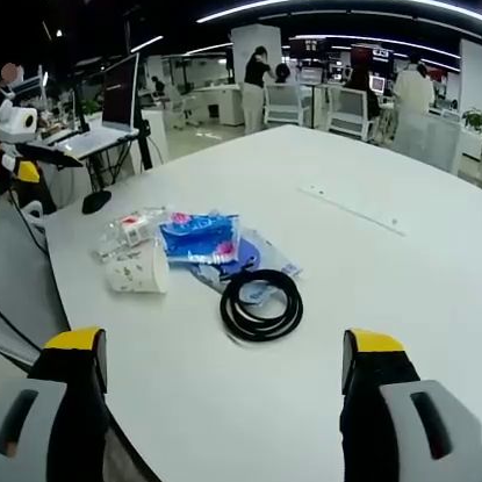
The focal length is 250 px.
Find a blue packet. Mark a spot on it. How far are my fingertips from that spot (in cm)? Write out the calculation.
Where the fingertips would meet: pixel (239, 323), depth ~ 12.8 cm
Blue packet: pixel (198, 238), depth ~ 41.1 cm
Forward = object depth - fingertip depth = 41.1 - 12.8 = 28.3 cm
Right of the fingertips ~ -4.7 cm
Down from the fingertips ~ -2.9 cm
Total distance = sqrt(forward**2 + right**2 + down**2) = sqrt(28.3**2 + (-4.7)**2 + (-2.9)**2) = 28.8 cm
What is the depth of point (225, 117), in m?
4.363
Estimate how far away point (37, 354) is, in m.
0.220
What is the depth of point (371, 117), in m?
2.089
